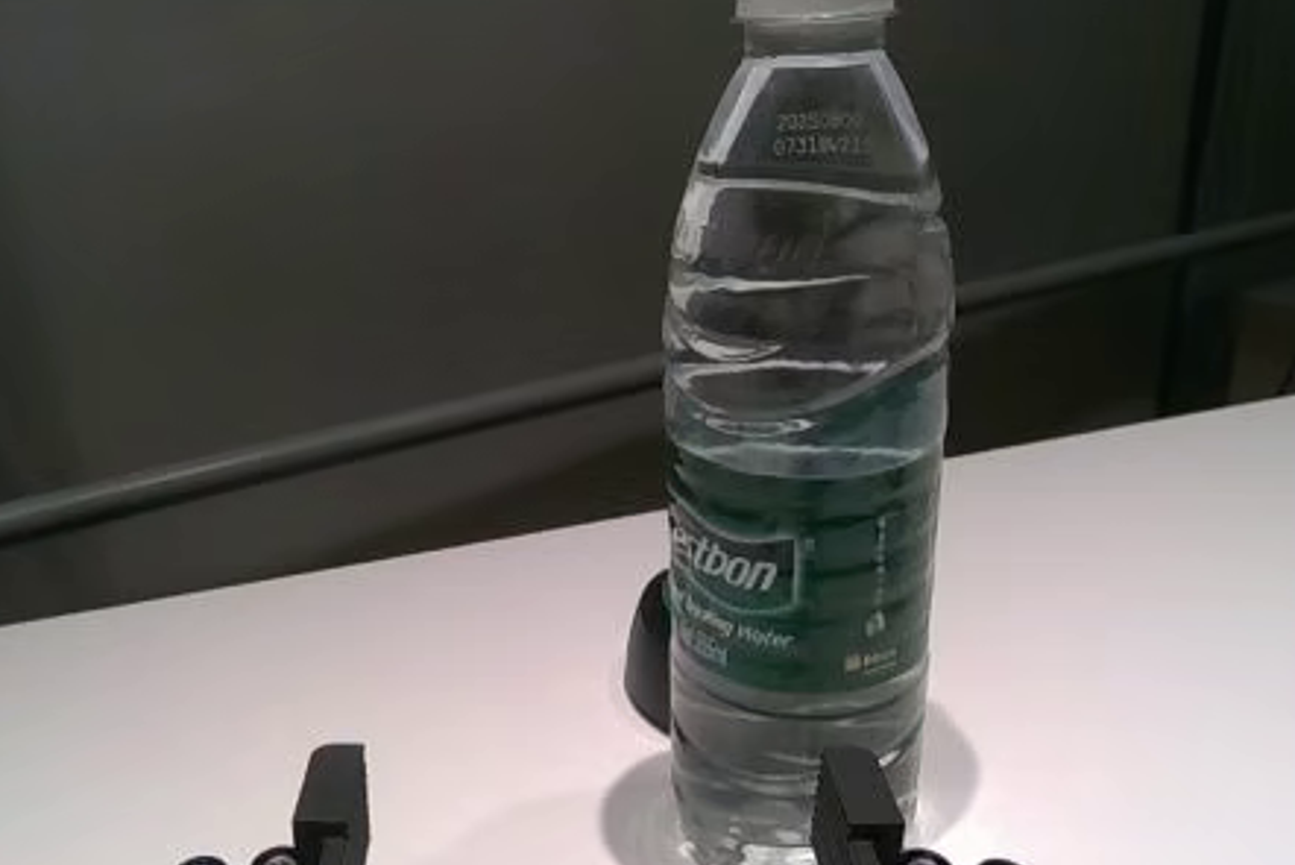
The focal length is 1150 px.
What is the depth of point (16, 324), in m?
0.817
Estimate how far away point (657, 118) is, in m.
0.966
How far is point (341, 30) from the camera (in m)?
0.837
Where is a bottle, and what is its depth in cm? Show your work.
Pixel: (813, 256)
Edge pixels: (666, 411), (944, 411)
Apparent size = 944 − 666 = 278 px
True size ≈ 5.9 cm
Distance = focal length × true size / apparent size = 1150 × 5.9 / 278 = 24.4 cm
